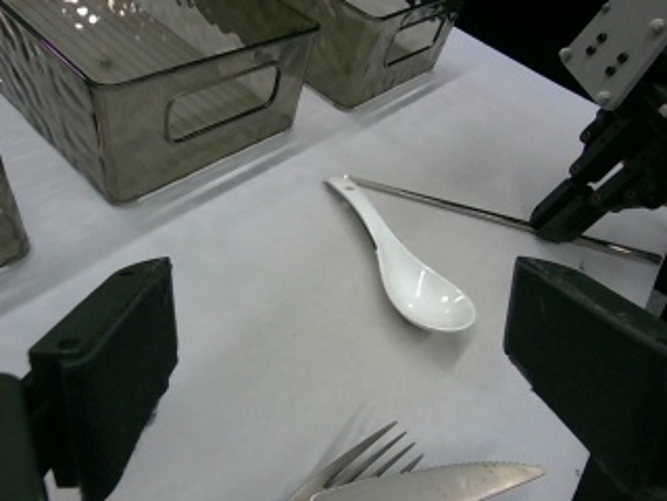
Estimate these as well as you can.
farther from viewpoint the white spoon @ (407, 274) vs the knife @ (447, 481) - The white spoon.
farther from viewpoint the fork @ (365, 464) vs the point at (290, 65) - The point at (290, 65).
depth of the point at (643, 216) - 38.7 centimeters.
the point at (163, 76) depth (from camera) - 20.9 centimeters.
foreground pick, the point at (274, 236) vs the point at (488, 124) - The point at (274, 236).
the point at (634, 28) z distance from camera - 22.0 centimeters.
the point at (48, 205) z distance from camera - 23.6 centimeters.
